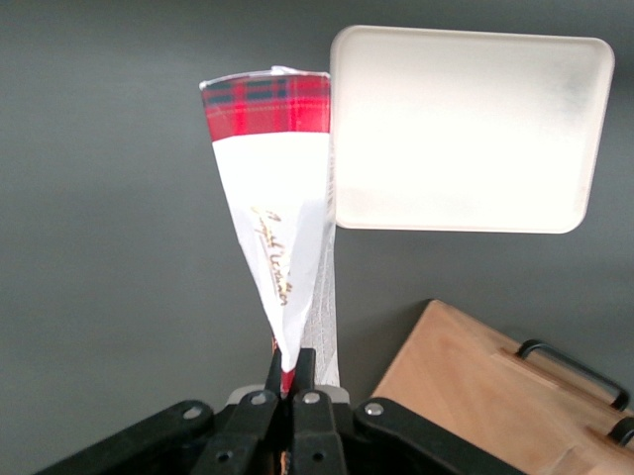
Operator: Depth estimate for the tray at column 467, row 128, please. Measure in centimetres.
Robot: Approximately 53.8 centimetres.
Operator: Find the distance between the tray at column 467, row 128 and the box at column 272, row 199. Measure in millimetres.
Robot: Around 489 millimetres.
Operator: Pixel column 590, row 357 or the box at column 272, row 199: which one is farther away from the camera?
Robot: Pixel column 590, row 357 is the more distant one.
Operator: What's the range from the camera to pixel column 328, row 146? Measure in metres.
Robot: Estimated at 0.132 metres.
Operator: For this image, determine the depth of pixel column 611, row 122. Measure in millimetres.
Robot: Roughly 544 millimetres from the viewpoint.
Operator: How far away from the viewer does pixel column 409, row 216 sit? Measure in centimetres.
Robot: 56.3 centimetres or so.
